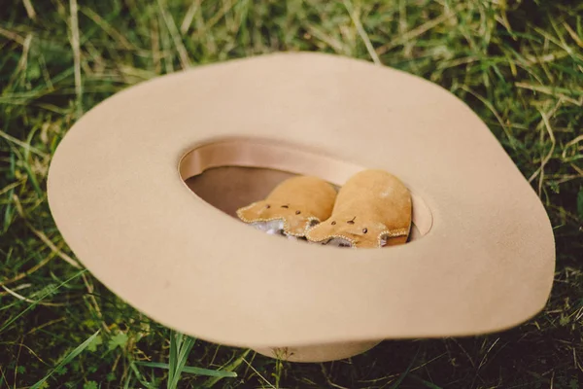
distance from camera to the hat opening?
It's roughly 27.2 inches from the lens.
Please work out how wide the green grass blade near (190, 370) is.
Probably around 0.2 inches.
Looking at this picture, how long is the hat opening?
around 8.2 inches
